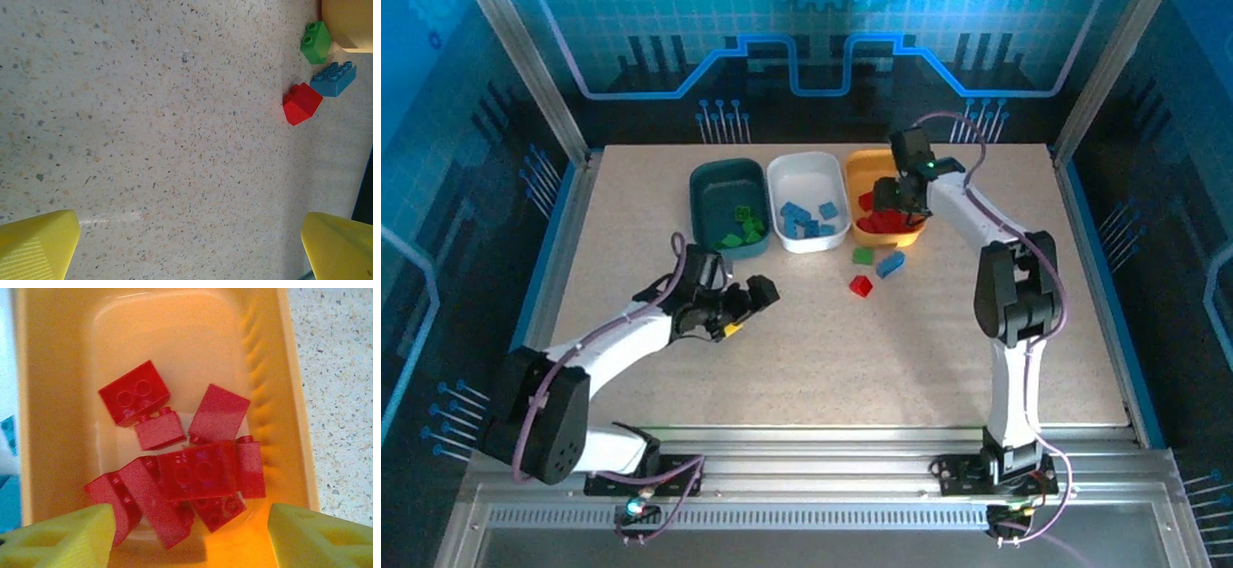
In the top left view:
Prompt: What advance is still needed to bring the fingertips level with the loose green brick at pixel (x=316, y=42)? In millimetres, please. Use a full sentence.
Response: Moving straight along its axis, the tool tip reaches the level of the loose green brick at pixel (x=316, y=42) after 203 mm.

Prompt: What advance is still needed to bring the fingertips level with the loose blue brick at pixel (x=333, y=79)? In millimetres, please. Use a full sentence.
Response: Moving straight along its axis, the tool tip reaches the level of the loose blue brick at pixel (x=333, y=79) after 207 mm.

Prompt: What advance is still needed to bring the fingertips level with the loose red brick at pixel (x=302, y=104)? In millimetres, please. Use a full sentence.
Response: Moving straight along its axis, the tool tip reaches the level of the loose red brick at pixel (x=302, y=104) after 170 mm.

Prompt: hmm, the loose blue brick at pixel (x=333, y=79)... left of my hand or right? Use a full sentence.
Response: From the hand's current position, the loose blue brick at pixel (x=333, y=79) is to the right.

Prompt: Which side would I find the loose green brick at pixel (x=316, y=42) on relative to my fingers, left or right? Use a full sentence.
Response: Horizontally, the loose green brick at pixel (x=316, y=42) is offset from the gripper to the right.

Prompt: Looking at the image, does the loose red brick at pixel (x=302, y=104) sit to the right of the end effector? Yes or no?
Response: yes

